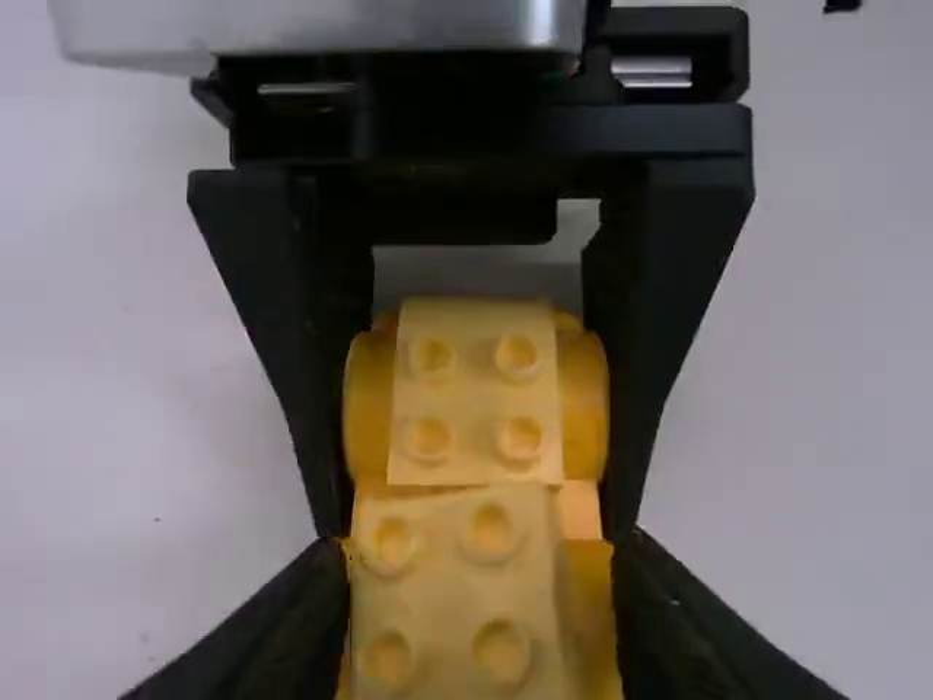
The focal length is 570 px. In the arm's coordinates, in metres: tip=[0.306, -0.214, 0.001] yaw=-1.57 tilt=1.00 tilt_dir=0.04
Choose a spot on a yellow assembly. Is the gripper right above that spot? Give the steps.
Yellow assembly: pixel (461, 562)
Where the gripper would land: (481, 562)
Gap right in the picture ≈ -0.003 m
Gap up in the picture ≈ -0.001 m
Picture right, in the arm's axes = (cos(yaw), sin(yaw)) = (cos(-1.57), sin(-1.57)) = (0.001, -1.000)
Picture up, in the arm's axes = (-sin(yaw), cos(yaw)) = (1.000, 0.001)
Move = gap right · picture right + gap up · picture up = -0.003 · (0.001, -1.000) + (-0.001) · (1.000, 0.001) = (-0.001, 0.003) m
Target = tip + move = (0.306, -0.214) + (-0.001, 0.003) = (0.305, -0.211) m
Length of the move = √((-0.001)² + 0.003²) = 0.003 m
Lined up (within 0.02 m)? 0.003 < 0.02, so yes
